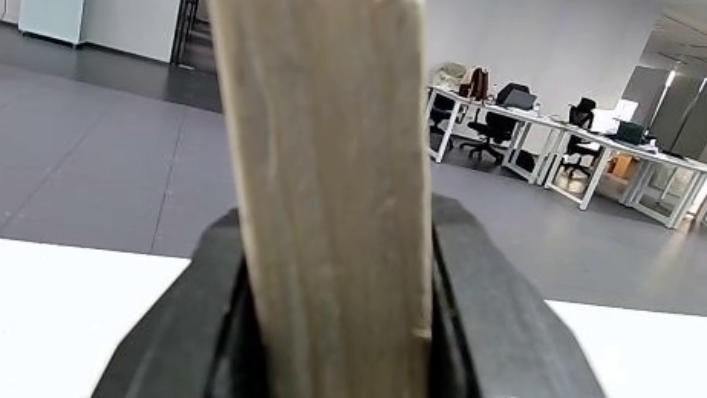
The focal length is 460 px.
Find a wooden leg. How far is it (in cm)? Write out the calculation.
Location: (319, 51)
Edges: (246, 255), (430, 248)
Apparent span = √((430 − 246)² + (255 − 248)²) = 184 px
True span ≈ 2.5 cm
Distance = focal length × true span ÷ apparent span = 460 × 2.5 ÷ 184 = 6.2 cm
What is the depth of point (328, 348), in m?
0.065
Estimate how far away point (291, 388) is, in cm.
6.7
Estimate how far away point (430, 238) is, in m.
0.063
